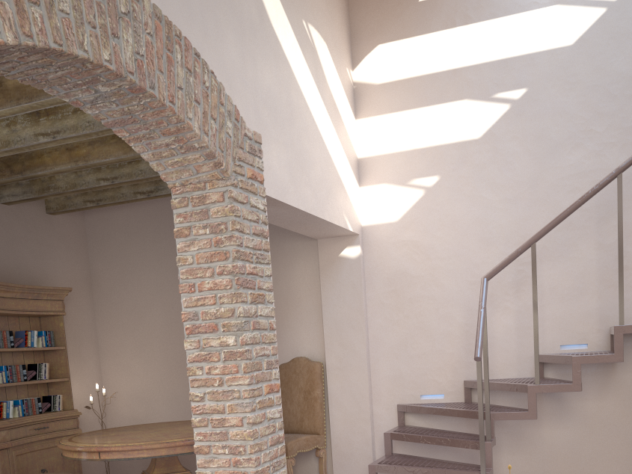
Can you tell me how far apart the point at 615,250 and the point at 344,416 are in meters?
2.58

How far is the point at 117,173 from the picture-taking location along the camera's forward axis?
582 cm

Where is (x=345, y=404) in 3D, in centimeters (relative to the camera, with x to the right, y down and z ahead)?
(26, 144, 587)

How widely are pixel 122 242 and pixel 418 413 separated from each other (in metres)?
3.40

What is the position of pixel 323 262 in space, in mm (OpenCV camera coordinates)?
(65, 224, 6113)

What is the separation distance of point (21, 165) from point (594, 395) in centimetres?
472

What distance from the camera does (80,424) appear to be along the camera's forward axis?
6.55 metres

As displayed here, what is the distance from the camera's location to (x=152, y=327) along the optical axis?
6.81 metres

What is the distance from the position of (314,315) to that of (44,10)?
3.79 meters

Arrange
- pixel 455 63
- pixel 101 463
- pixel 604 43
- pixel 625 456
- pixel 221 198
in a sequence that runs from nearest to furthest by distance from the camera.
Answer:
pixel 221 198 < pixel 625 456 < pixel 604 43 < pixel 455 63 < pixel 101 463

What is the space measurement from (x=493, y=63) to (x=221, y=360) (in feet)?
11.3

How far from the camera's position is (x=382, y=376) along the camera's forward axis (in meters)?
5.87

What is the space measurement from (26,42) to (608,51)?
4.34 metres

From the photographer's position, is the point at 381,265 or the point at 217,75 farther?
the point at 381,265

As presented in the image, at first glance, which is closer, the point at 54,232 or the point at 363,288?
the point at 363,288

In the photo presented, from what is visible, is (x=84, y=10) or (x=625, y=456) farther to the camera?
(x=625, y=456)

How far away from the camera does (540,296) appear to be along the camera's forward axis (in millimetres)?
5467

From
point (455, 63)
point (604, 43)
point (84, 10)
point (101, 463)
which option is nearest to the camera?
point (84, 10)

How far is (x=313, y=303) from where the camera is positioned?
6.20 m

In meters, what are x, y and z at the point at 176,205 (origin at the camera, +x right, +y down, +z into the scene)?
(-0.79, -0.16, 4.07)

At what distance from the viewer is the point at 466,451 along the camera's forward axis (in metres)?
5.50

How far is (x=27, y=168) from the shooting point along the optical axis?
17.9 ft

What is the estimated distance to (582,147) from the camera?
18.1 ft
